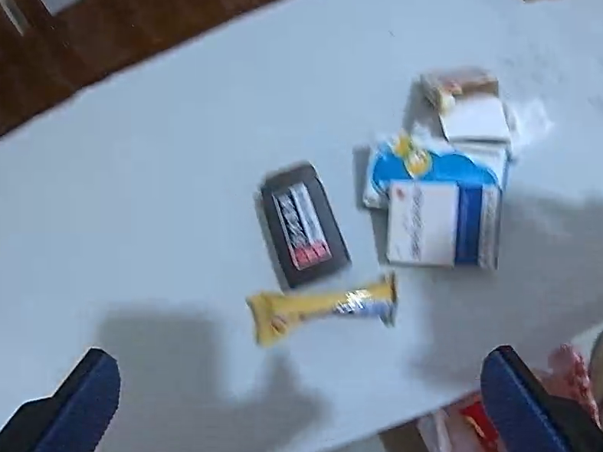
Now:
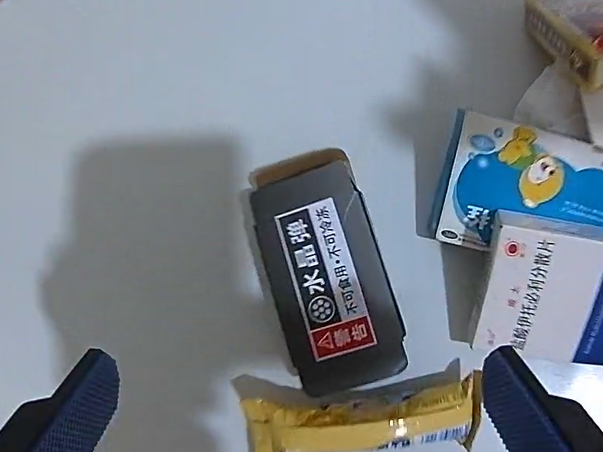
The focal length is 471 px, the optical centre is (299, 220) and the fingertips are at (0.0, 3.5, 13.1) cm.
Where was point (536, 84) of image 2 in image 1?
[421, 117]
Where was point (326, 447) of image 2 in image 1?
[301, 311]
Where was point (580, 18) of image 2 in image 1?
[444, 75]
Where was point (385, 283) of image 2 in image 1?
[335, 226]
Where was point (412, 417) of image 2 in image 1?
[354, 297]
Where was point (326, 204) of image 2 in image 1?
[301, 187]
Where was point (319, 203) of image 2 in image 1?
[297, 187]
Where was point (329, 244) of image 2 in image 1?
[303, 208]
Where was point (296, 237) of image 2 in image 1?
[285, 205]
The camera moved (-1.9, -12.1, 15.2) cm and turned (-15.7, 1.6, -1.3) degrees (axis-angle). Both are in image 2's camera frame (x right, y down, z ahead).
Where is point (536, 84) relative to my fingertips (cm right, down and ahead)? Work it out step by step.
In image 1: (421, 117)
Lens distortion: too large to triangulate
Depth by eye: about 20.7 cm
Right of the camera: about 11.9 cm
Down from the camera: about -6.8 cm
From the fingertips = (right, down, depth) - fingertips = (11.9, -6.8, 20.7) - (0.0, 3.5, 13.1) = (11.9, -10.3, 7.6) cm
Between the fingers? no
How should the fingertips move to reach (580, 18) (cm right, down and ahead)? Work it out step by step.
In image 1: (444, 75)
Lens distortion: too large to triangulate
Depth by eye: about 18.7 cm
Right of the camera: about 13.9 cm
Down from the camera: about -10.0 cm
From the fingertips = (right, down, depth) - fingertips = (13.9, -10.0, 18.7) - (0.0, 3.5, 13.1) = (13.9, -13.5, 5.6) cm
Between the fingers? no
